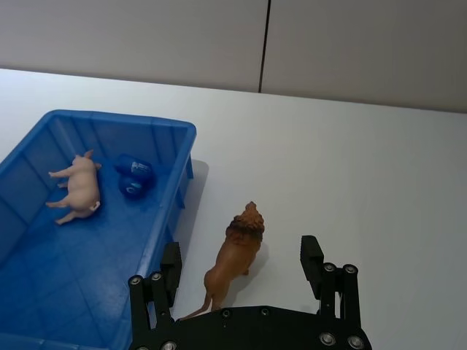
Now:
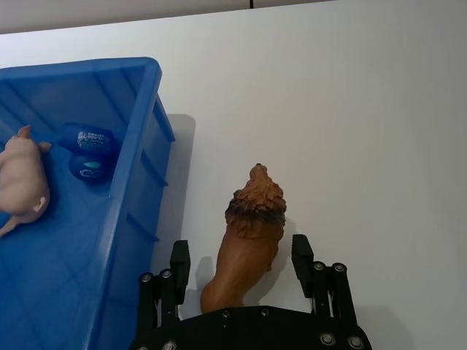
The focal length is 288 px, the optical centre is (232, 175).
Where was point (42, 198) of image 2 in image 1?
[97, 202]
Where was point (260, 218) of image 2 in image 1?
[248, 233]
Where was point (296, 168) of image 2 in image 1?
[274, 211]
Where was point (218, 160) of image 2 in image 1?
[221, 197]
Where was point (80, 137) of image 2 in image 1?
[133, 165]
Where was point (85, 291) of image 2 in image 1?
[142, 257]
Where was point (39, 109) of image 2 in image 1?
[103, 140]
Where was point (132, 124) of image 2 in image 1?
[176, 164]
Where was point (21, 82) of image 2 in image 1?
[99, 122]
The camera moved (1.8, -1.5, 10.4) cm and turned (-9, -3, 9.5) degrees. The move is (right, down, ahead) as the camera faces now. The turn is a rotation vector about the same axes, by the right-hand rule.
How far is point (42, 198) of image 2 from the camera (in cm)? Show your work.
Match in image 1: (97, 202)
Lens distortion: small
With the camera's turn undone = (97, 202) rotated by (9, 3, -9.5) degrees = (118, 177)
Parallax in x = 118 - 42 = 76 px
Pixels from centre = 118 - 232 = -114 px
Depth = (focal length × move right - pixels from centre × move ahead) / parallax = (288 × 1.8 - (-114) × 10.4) / 76 = (518.4 - (-1185.6)) / 76 = 1704 / 76 = 22.4 cm
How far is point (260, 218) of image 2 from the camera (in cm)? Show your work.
Match in image 1: (248, 233)
Lens distortion: small
With the camera's turn undone = (248, 233) rotated by (9, 3, -9.5) degrees = (268, 183)
Parallax in y = 183 - 218 = -35 px
Pixels from centre = 183 - 175 = 8 px
Depth = (focal length × move down - pixels from centre × move ahead) / parallax = (288 × (-1.5) - 8 × 10.4) / (-35) = (-432 - 83.2) / (-35) = -515.2 / (-35) = 14.7 cm
